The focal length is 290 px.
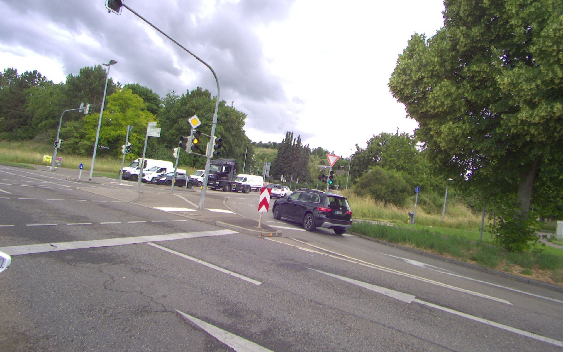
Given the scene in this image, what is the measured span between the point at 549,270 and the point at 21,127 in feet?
242

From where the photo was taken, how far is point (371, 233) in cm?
1290

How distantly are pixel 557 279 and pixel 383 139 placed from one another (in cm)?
3792

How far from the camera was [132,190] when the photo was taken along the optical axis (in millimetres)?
17318

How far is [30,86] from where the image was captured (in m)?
48.8

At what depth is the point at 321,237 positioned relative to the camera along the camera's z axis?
10602mm

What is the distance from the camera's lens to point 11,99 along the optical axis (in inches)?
2104

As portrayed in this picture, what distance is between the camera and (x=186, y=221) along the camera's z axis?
9.14 m

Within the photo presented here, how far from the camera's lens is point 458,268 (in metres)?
8.86

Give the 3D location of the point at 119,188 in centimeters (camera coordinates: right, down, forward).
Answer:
(-1057, 26, 1874)

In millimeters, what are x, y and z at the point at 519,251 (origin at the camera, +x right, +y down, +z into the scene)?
(8117, 2227, 9921)

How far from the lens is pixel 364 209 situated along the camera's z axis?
904 inches

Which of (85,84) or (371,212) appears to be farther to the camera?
(85,84)

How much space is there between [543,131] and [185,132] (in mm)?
55037

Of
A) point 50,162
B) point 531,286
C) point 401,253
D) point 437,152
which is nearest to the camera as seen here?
point 531,286

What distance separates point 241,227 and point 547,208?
33.3 ft

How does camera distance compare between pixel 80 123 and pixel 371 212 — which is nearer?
pixel 371 212

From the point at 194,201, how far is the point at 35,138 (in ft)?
145

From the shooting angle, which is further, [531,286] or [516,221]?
[516,221]

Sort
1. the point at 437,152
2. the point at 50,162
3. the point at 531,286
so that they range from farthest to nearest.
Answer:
the point at 50,162
the point at 437,152
the point at 531,286

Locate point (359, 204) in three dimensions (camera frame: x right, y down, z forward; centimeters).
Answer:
(606, 155, 2298)

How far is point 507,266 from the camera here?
924 centimetres

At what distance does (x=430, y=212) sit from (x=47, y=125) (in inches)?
2395
